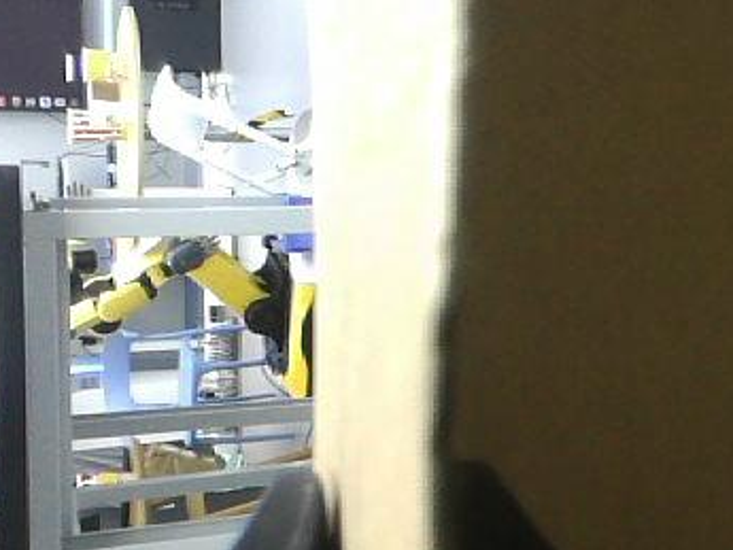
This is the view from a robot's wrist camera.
<question>Can you estimate how far point (256, 262) is from point (181, 139)? I need it in meters. A rough figure will do.</question>
<answer>0.6 m</answer>
<question>Can you estimate how far point (96, 28) is from point (122, 264)? I need it in meters. A rough figure will do.</question>
<answer>2.1 m</answer>
<question>Can you estimate how far point (181, 544) is from point (296, 504)? I need it in meters. A rough figure will do.</question>
<answer>1.9 m</answer>
<question>how far past point (181, 544) is point (171, 449), depth-wise
I need it in meters. A rough figure will do.</question>
<answer>2.1 m</answer>
